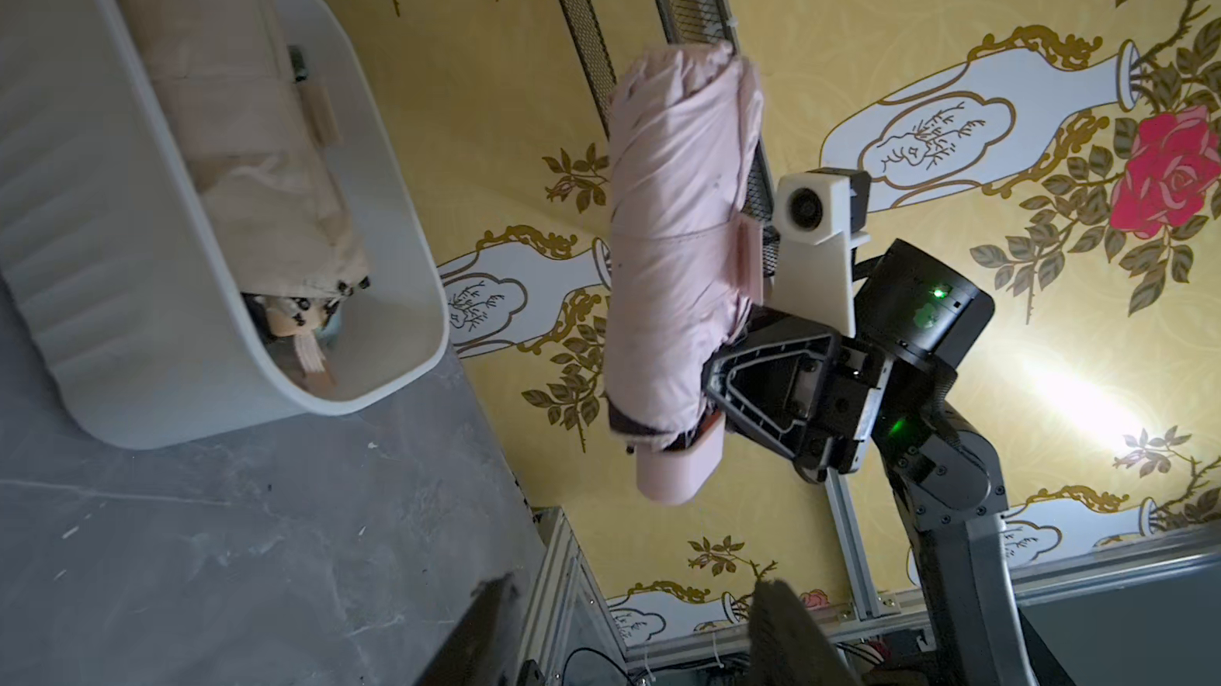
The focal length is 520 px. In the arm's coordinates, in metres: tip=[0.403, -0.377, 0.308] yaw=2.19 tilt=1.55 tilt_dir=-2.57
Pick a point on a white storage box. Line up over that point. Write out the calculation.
White storage box: pixel (32, 84)
Where the gripper would land: left of the image
Offset right in the image ≈ -0.151 m (as if seen from straight overhead; perspective puts the point's pixel right of the landing spot)
Offset up in the image ≈ 0.179 m
Image right, in the arm's axes = (cos(yaw), sin(yaw)) = (cos(2.19), sin(2.19)) = (-0.580, 0.814)
Image up, in the arm's axes = (-sin(yaw), cos(yaw)) = (-0.814, -0.580)
Move = offset right × image right + offset up × image up = -0.151 × (-0.580, 0.814) + 0.179 × (-0.814, -0.580) = (-0.058, -0.227) m
Target = tip + move = (0.403, -0.377) + (-0.058, -0.227) = (0.345, -0.604) m
Distance to move = √((-0.058)² + (-0.227)²) = 0.234 m
Lined up already (within 0.02 m)? 0.234 ≥ 0.02, so no
